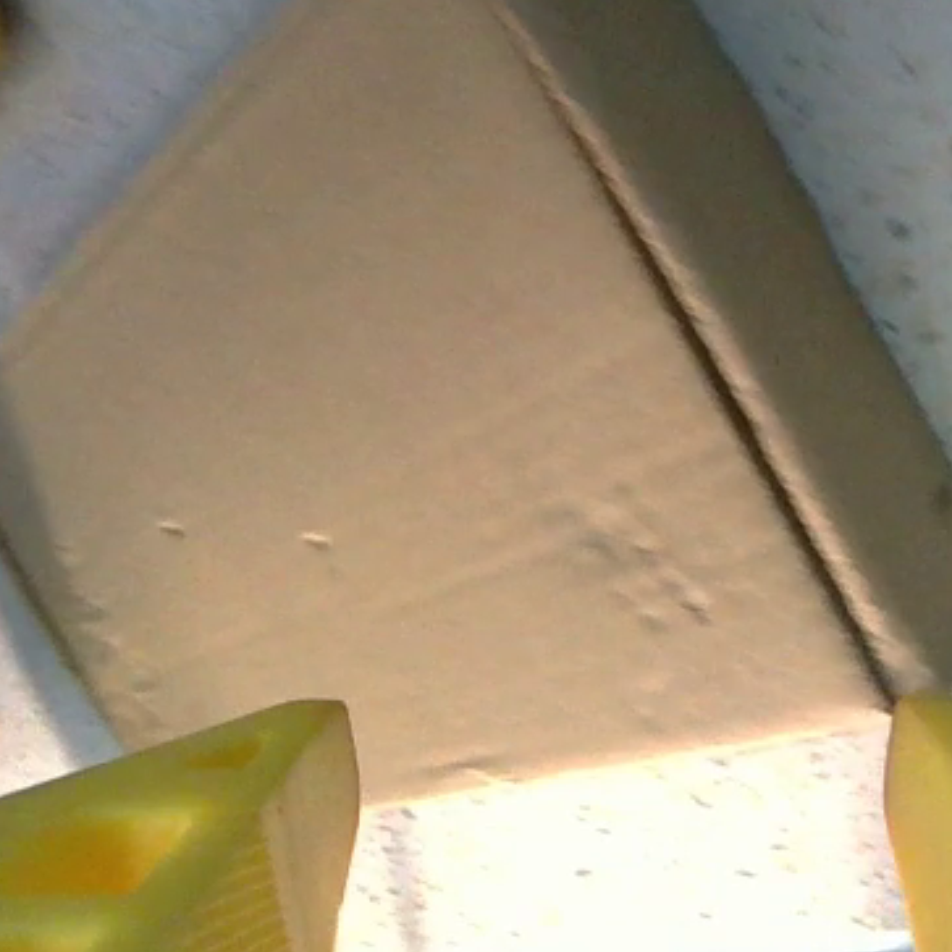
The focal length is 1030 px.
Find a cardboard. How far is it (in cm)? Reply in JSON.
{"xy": [462, 399], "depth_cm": 19.3}
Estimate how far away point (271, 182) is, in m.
0.199
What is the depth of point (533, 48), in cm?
15.8
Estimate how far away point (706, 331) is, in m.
0.162
